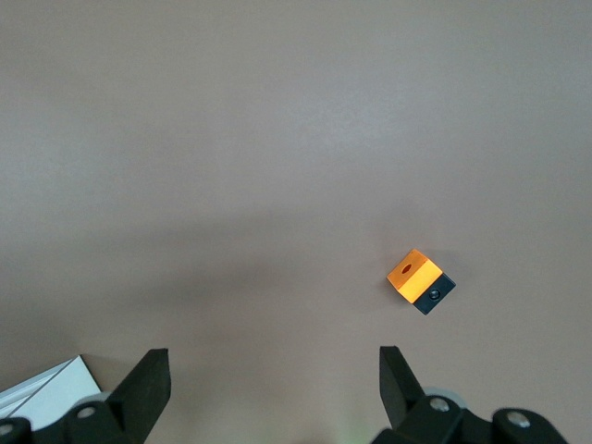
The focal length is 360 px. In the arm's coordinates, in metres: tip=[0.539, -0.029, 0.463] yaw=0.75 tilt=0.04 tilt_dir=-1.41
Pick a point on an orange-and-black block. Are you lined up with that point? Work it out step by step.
Orange-and-black block: at (416, 277)
Where the gripper would land: (295, 218)
Gap right in the picture ≈ 0.191 m
Gap up in the picture ≈ -0.087 m
Picture right, in the arm's axes = (cos(yaw), sin(yaw)) = (cos(0.75), sin(0.75)) = (0.732, 0.682)
Picture up, in the arm's axes = (-sin(yaw), cos(yaw)) = (-0.682, 0.732)
Move = gap right × picture right + gap up × picture up = 0.191 × (0.732, 0.682) + (-0.087) × (-0.682, 0.732) = (0.199, 0.067) m
Target = tip + move = (0.539, -0.029) + (0.199, 0.067) = (0.738, 0.038) m
Distance to move = √(0.199² + 0.067²) = 0.210 m
Lined up (within 0.02 m)? 0.210 ≥ 0.02, so no
